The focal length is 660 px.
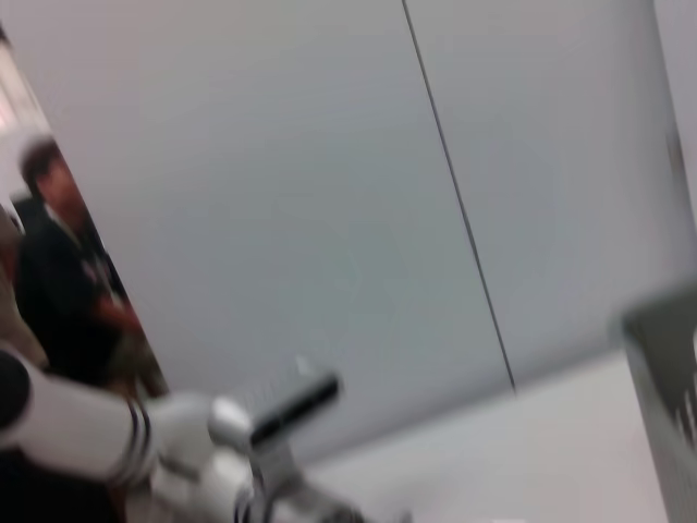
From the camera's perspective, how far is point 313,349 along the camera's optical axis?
847 mm

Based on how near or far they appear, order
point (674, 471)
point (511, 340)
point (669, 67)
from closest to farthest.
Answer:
point (674, 471) < point (669, 67) < point (511, 340)

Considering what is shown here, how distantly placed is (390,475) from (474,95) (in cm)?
45.3

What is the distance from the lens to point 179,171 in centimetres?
77.6

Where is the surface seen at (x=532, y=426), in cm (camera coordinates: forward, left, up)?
(75.7, -20.1, -18.6)

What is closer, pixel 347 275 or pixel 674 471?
pixel 674 471

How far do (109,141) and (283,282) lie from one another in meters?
0.260

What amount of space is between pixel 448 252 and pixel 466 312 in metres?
0.084

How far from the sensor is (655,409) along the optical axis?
1.360 feet

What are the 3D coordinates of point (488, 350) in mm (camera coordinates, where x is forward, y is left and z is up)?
(863, -174, -113)

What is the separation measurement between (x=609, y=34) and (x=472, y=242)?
0.285 metres

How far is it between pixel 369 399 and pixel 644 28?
1.824ft

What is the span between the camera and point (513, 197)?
813 millimetres

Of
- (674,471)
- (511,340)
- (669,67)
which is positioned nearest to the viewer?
(674,471)

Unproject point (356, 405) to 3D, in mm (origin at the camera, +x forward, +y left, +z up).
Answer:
(869, -2, -187)

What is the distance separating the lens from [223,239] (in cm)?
80.2

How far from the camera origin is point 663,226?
83.1 cm

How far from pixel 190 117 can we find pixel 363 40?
0.216 meters

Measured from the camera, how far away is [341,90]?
0.765 m

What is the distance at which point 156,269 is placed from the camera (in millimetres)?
808

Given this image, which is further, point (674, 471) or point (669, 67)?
point (669, 67)

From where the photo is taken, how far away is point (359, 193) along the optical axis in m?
0.799
